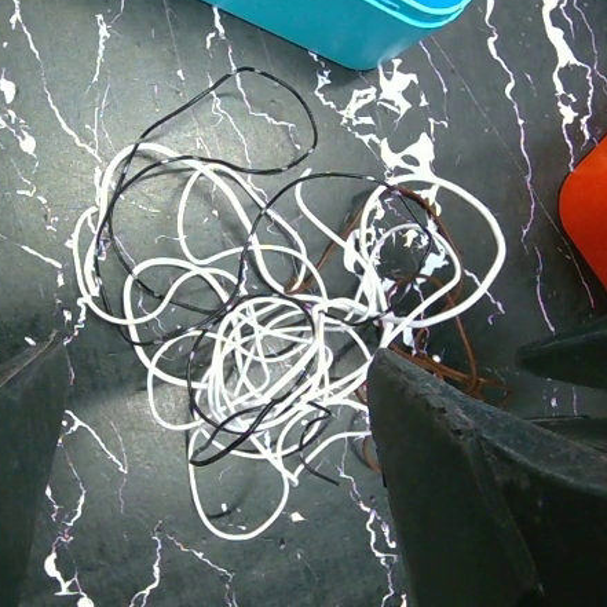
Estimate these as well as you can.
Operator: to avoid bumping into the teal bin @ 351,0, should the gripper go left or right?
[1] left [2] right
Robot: 1
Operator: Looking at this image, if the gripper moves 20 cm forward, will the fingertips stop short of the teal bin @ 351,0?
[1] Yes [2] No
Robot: 2
